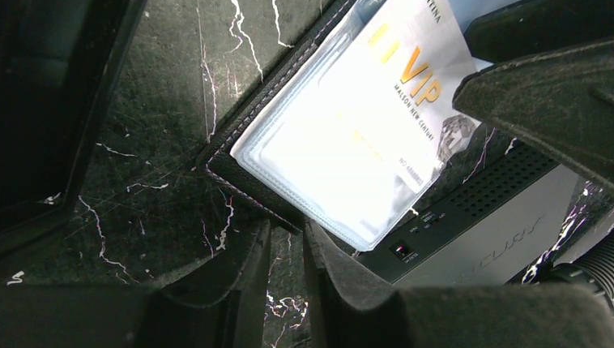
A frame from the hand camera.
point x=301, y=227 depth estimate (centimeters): 15.8
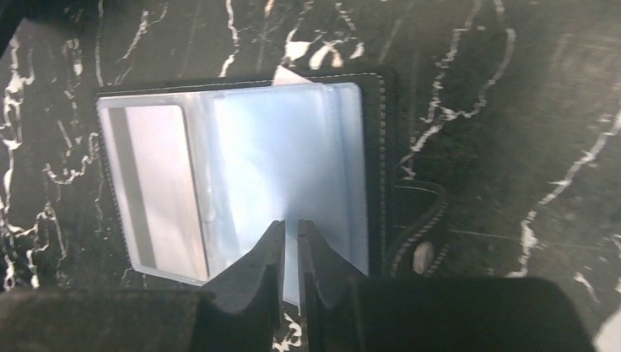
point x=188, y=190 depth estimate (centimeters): 16.9
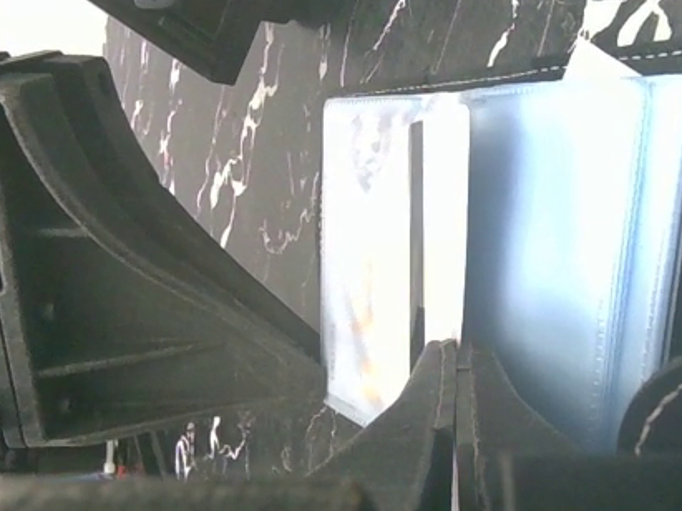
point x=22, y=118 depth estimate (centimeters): 18.7
